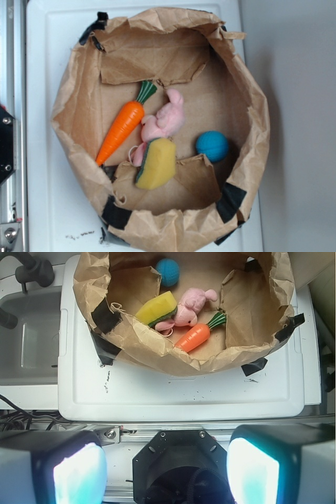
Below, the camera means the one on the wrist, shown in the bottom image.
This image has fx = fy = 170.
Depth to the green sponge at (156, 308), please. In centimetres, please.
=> 24.0 cm.
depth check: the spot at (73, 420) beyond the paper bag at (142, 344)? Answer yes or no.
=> Yes.
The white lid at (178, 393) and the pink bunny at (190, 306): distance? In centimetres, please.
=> 13.3 cm.
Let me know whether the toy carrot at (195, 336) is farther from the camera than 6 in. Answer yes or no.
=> Yes.
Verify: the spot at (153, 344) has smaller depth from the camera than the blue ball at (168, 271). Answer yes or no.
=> Yes.
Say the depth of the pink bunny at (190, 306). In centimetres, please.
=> 24.8 cm.
